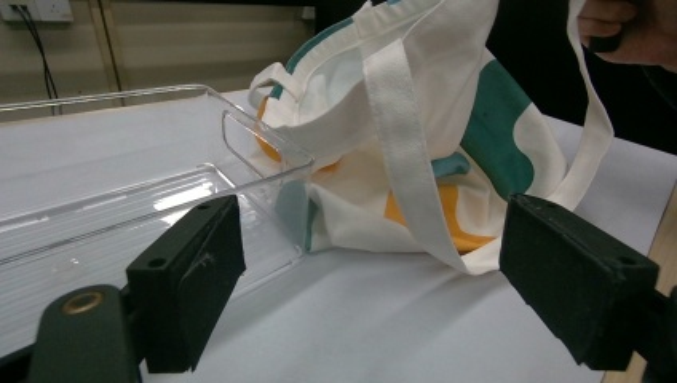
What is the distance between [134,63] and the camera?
1.203 meters

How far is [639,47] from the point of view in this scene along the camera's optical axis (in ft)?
1.064

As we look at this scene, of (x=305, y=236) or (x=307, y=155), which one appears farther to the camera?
(x=305, y=236)

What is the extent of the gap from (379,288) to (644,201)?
0.328 meters

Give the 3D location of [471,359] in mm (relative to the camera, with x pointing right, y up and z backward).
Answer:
(75, -94, -193)

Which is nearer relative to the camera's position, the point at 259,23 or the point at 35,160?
the point at 35,160

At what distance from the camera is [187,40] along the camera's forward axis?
1266 mm

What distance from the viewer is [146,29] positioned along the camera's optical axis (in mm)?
1171

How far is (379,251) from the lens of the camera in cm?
24.1

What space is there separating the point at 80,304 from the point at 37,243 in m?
0.231

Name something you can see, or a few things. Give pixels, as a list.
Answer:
- cloth [264, 150]

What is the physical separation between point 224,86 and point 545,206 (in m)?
1.532

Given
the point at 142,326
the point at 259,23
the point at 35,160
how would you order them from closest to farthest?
the point at 142,326 < the point at 35,160 < the point at 259,23

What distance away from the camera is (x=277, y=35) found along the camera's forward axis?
145.0 cm

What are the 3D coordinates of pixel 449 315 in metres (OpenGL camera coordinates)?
(0.069, -0.077, -0.217)

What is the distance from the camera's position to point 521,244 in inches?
3.49

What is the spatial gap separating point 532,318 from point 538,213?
0.174 metres

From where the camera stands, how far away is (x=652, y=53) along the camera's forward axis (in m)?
0.323
